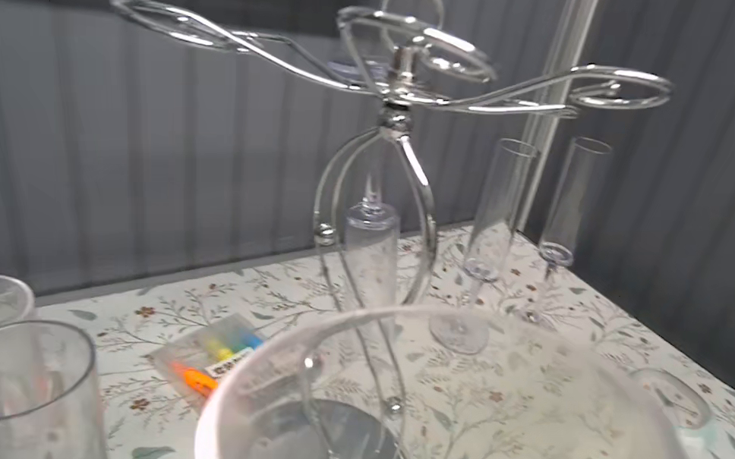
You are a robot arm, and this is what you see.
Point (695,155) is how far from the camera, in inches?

Approx. 27.4 inches.

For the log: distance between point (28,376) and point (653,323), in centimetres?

Approx. 82.6 centimetres.

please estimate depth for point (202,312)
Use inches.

Approx. 23.4 inches.

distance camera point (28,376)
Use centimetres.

Approx. 20.6 centimetres.

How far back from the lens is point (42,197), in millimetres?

Approx. 566 millimetres.

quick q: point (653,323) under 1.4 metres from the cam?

Yes.

